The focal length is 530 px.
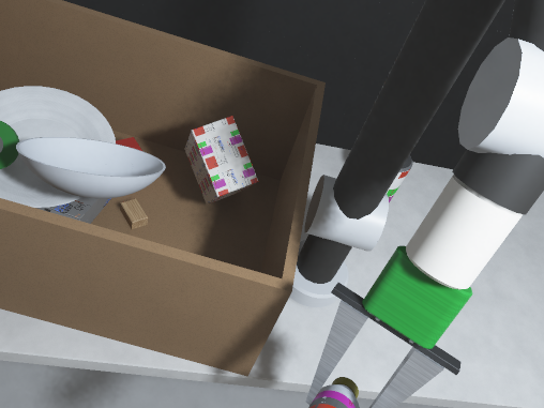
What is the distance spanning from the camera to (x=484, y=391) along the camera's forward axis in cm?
80.2

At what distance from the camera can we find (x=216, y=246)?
2.788 feet

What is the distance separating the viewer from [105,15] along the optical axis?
0.81 m

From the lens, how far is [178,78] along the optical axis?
0.86m

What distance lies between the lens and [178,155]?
37.86 inches

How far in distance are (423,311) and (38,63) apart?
747 mm

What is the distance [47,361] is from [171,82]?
46.1cm

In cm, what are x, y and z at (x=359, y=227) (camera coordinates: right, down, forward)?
(11.4, 3.1, 70.0)

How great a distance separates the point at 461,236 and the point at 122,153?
0.49 metres

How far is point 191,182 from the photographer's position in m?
0.93

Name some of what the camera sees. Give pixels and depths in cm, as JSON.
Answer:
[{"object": "box", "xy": [220, 160], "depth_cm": 75.5}, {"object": "block", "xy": [134, 213], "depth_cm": 82.8}]

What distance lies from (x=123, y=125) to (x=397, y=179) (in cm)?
49.5

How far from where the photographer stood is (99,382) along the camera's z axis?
1534 mm

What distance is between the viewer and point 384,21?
1259mm

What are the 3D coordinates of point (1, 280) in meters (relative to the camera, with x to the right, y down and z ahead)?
(-0.330, 0.093, 0.643)
